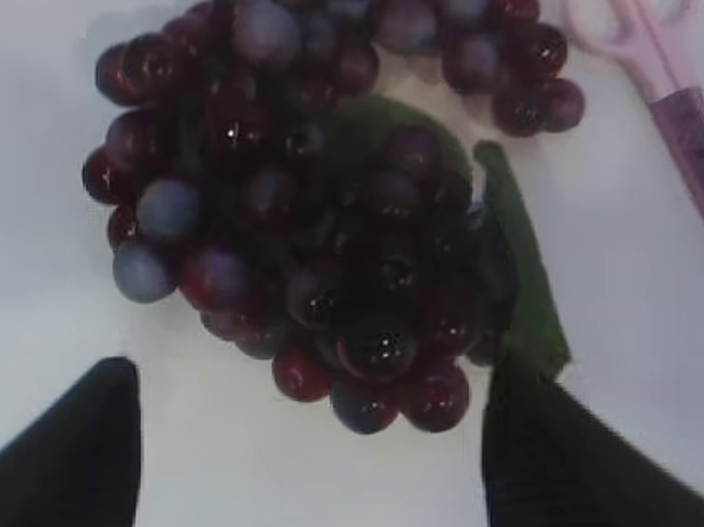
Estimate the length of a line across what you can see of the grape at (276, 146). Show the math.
Physical span ≈ 12.4 cm
Endpoints: (96, 83), (496, 224)
Apparent span = √((496 - 96)² + (224 - 83)²) = 424 px
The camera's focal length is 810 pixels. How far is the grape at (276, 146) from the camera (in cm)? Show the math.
Depth = focal length · physical span / apparent span = 810 · 12.4 / 424 = 23.7 cm
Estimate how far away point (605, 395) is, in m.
0.274
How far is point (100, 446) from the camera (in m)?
0.096
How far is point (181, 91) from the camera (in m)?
0.215
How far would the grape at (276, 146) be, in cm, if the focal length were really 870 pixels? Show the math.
Depth = focal length · physical span / apparent span = 870 · 12.4 / 424 = 25.4 cm
